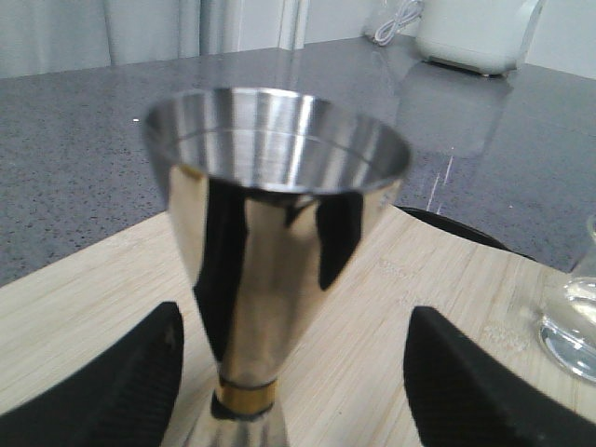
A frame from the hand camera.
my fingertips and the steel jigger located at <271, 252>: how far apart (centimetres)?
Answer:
The steel jigger located at <271, 252> is 5.4 cm away.
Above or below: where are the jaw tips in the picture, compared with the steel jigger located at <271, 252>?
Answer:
In the picture, the jaw tips are below the steel jigger located at <271, 252>.
